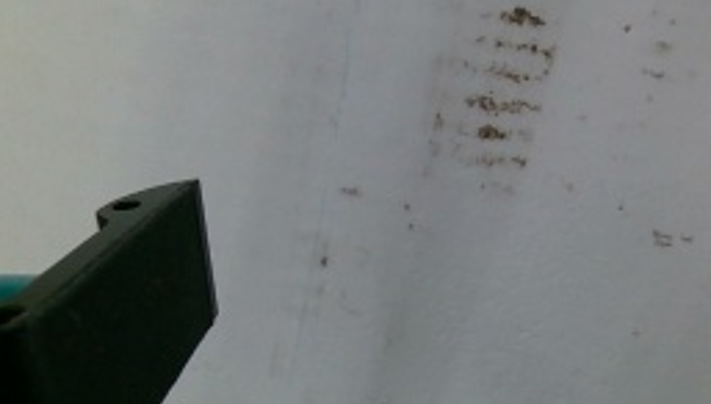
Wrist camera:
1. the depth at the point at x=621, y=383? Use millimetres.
~238 mm.
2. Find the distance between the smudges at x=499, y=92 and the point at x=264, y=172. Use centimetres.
~9.9 cm.
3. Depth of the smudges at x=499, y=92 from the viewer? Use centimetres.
~22.5 cm.
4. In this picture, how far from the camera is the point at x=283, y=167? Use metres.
~0.248 m.
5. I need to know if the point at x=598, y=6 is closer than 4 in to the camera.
Nope.
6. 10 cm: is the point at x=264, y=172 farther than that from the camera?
Yep.
